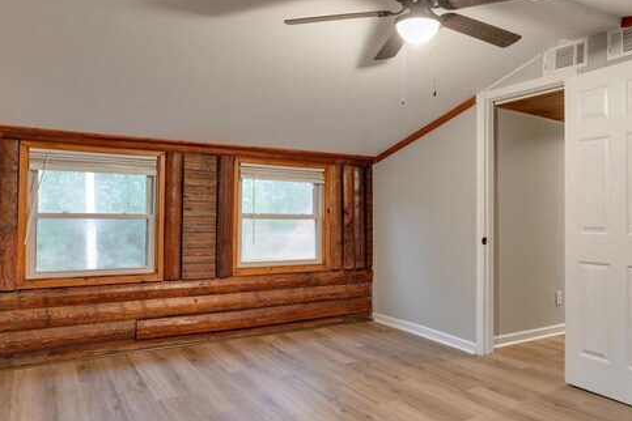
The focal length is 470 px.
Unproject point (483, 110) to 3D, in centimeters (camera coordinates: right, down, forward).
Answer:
(142, -85, 387)

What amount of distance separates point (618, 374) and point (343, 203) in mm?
3049

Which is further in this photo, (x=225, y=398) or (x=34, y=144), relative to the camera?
(x=34, y=144)

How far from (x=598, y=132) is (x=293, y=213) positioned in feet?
9.88

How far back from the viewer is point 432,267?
175 inches

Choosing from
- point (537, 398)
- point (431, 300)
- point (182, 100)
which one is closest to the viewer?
point (537, 398)

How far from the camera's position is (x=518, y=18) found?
2916mm

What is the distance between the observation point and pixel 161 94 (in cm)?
354

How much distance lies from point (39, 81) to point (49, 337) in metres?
1.96

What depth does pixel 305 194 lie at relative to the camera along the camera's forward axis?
5.11 meters

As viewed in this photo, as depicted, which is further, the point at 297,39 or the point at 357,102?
the point at 357,102

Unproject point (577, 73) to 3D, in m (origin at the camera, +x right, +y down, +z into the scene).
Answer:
(1.84, -0.96, 3.16)

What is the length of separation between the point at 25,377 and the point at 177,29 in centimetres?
268

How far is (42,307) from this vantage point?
3881 millimetres

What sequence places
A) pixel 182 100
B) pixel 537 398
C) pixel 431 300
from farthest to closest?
pixel 431 300 > pixel 182 100 > pixel 537 398

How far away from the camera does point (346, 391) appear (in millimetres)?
3123

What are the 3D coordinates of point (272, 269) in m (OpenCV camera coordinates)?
(-0.43, 0.60, 4.81)

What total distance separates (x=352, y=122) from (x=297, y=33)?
4.77 feet

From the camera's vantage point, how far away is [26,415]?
287 centimetres

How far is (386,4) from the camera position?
2.79 m

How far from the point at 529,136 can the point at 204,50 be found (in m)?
3.06

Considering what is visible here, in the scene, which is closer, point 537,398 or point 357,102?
point 537,398

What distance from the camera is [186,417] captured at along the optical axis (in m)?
2.77
